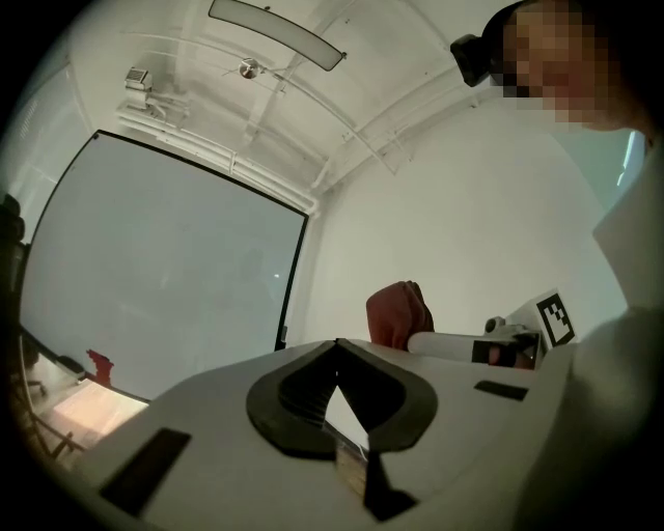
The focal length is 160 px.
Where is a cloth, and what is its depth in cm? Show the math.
Pixel: (398, 314)
Endpoints: (384, 288), (407, 342)
Size in the image = √((407 − 384)² + (342 − 288)²) = 59 px
Real size ≈ 5.6 cm
Depth = focal length × real size ÷ size in the image = 160 × 5.6 ÷ 59 = 15.2 cm
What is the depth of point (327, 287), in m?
2.088
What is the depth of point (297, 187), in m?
2.082
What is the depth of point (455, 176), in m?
1.139
